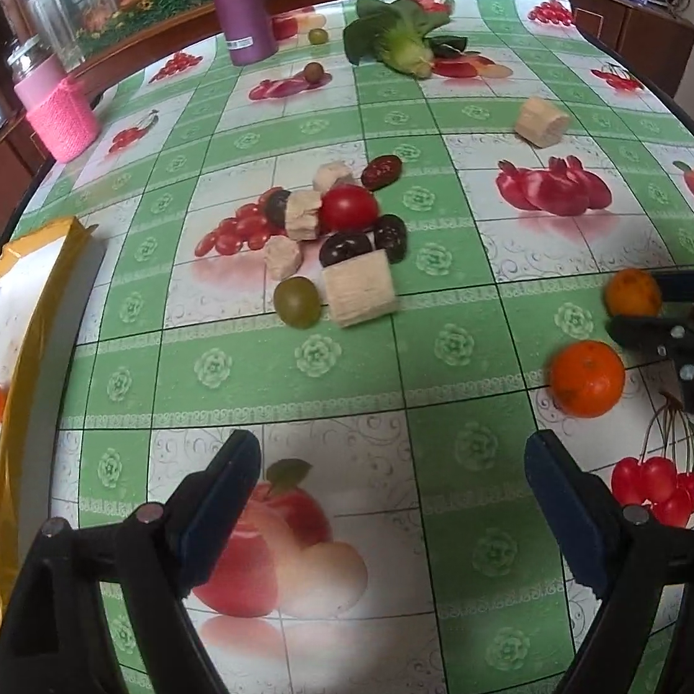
How far should the jaws open to grab the red tomato, in inches? Digits only. 1.3
Which is nearest the camera out of the leafy green vegetable and the green grape? green grape
The red tomato is how far from the camera, in inches? Digits only. 7.8
